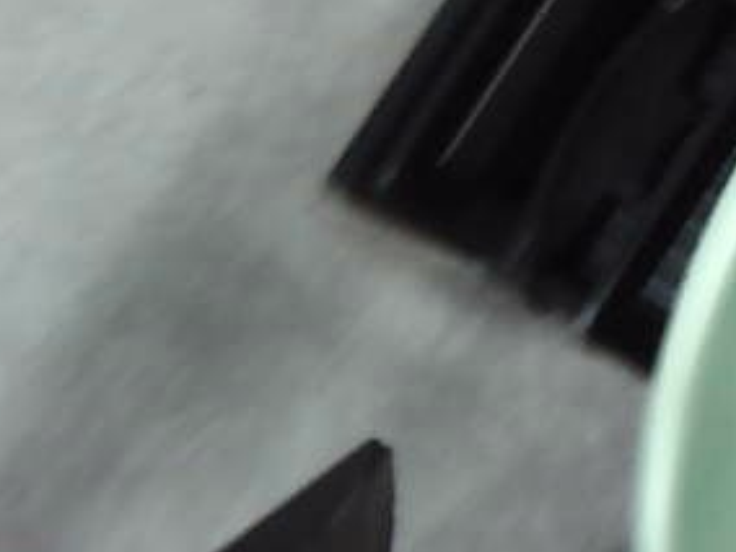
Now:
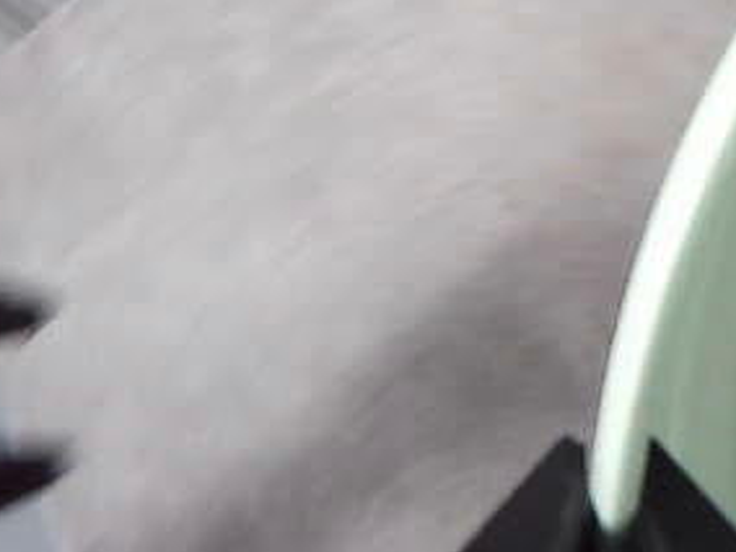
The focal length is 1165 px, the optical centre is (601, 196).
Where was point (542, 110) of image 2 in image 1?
out of view
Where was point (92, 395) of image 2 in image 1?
out of view
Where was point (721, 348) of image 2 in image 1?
moved
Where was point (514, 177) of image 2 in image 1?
[193, 57]
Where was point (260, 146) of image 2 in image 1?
out of view
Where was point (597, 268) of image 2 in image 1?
[310, 147]
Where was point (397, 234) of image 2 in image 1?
[69, 161]
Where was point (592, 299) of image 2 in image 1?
[311, 187]
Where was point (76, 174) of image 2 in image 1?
out of view
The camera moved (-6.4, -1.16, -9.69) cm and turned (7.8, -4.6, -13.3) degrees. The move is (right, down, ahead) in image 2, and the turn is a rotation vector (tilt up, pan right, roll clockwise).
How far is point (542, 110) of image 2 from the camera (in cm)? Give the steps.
Match in image 1: out of view, so can't triangulate
Depth ≈ 54.3 cm
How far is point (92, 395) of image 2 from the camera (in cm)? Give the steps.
Match in image 1: out of view, so can't triangulate
Depth ≈ 56.2 cm
